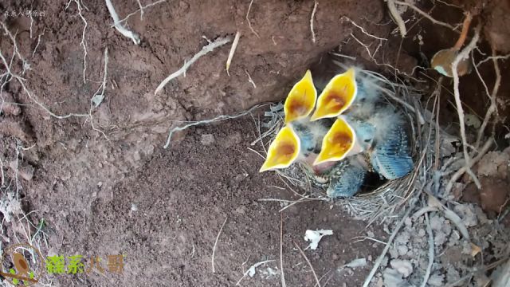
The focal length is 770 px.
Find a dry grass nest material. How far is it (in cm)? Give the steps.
Location: (390, 188)
Edges: (277, 174), (443, 137)
Size in the image = √((443 − 277)² + (174 − 137)²) = 170 px
Actual size ≈ 9.1 cm
Depth = focal length × actual size / size in the image = 770 × 9.1 / 170 = 41.2 cm
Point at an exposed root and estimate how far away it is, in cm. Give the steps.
Location: (458, 100)
Edges: (479, 25), (479, 187)
Size in the image = 187 − 25 = 162 px
Actual size ≈ 7.5 cm
Depth = focal length × actual size / size in the image = 770 × 7.5 / 162 = 35.6 cm
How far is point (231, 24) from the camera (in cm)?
37.4
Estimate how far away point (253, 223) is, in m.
0.413
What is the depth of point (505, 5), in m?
0.340
